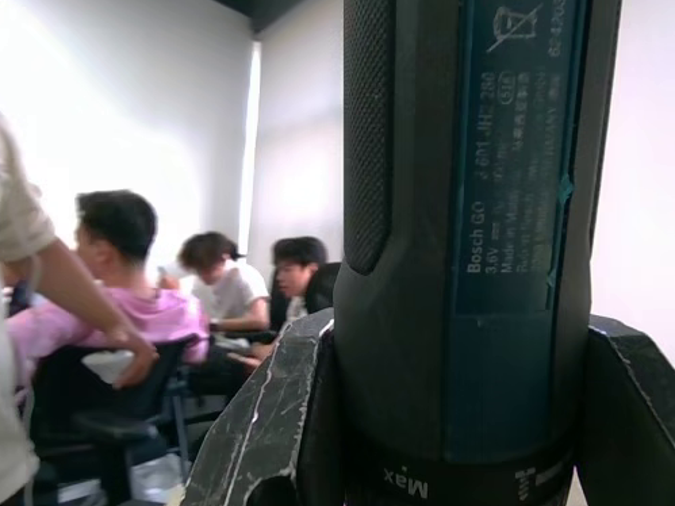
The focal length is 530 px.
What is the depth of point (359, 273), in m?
0.070
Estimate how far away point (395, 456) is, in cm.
7.4
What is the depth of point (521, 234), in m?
0.064
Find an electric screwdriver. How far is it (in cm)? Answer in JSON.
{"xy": [479, 43], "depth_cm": 5.9}
